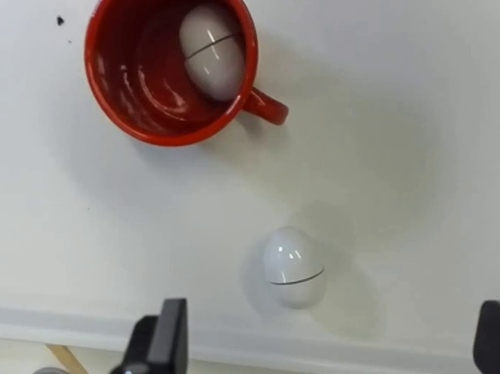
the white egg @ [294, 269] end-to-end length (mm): 54
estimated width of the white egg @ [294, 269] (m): 0.038
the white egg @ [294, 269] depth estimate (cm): 33.6
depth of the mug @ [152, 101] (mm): 335
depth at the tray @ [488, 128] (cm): 33.6
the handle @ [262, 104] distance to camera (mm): 299
